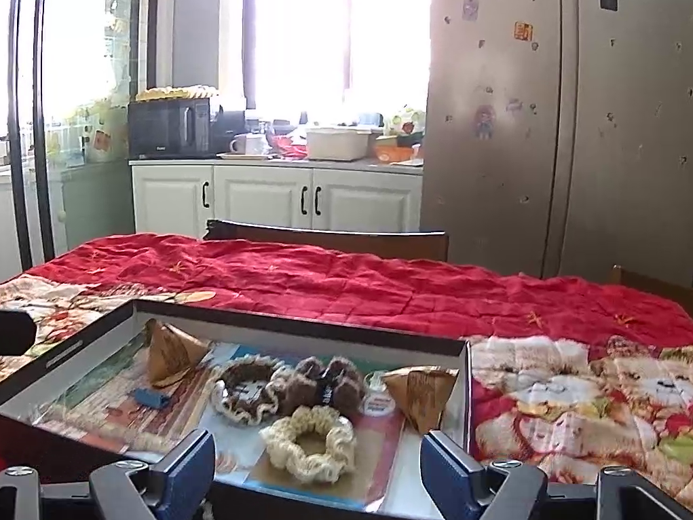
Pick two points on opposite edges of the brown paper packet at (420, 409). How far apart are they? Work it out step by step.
Physical span ≈ 4.7 cm
Edges: (420, 366), (420, 433)
Span in pixels = 433 − 366 = 67 px
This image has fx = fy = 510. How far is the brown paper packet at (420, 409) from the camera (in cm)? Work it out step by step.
Distance from the camera = focal length × physical span / span in pixels = 510 × 4.7 / 67 = 35.8 cm
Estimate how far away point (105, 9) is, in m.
1.958
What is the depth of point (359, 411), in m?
0.364
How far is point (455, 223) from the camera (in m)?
1.469
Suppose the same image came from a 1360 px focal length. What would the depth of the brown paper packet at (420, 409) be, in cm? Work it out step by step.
Distance from the camera = focal length × physical span / span in pixels = 1360 × 4.7 / 67 = 95.4 cm
